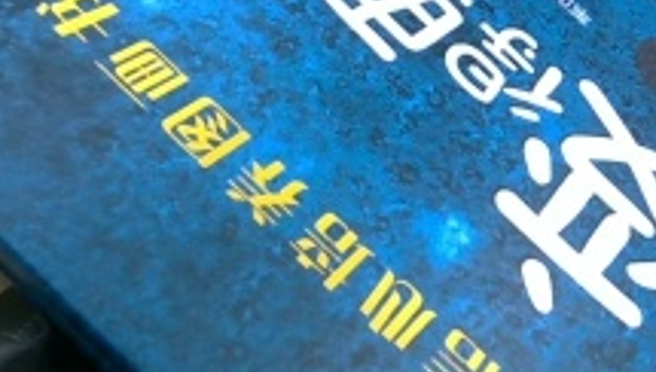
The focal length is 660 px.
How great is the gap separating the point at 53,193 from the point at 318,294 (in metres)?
0.026

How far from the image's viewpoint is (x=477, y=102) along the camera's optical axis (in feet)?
0.295

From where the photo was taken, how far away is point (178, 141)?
7.3 centimetres

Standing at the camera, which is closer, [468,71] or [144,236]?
[144,236]

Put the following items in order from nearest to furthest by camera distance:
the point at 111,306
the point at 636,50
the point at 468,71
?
the point at 111,306 → the point at 468,71 → the point at 636,50

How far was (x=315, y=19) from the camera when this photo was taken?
89mm

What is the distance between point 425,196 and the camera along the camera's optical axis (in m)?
0.079

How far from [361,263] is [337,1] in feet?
0.129

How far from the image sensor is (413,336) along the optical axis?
0.069 metres

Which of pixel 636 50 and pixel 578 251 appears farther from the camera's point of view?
pixel 636 50

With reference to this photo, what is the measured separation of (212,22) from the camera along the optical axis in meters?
0.083

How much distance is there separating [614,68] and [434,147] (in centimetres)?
4.4

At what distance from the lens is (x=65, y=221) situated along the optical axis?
0.065 meters

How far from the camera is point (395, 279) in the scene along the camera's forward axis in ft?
0.235

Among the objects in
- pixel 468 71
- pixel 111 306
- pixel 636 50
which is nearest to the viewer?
pixel 111 306

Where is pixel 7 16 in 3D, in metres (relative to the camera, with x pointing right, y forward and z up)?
(-0.033, 0.076, 0.018)

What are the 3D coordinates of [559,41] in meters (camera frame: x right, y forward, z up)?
(0.038, 0.104, 0.024)

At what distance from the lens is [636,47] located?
0.114m

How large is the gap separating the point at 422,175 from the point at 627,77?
49mm

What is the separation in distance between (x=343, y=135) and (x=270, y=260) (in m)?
0.019

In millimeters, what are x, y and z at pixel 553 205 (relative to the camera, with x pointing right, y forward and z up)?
(30, 84, -3)

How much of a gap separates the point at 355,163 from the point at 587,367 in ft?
0.118
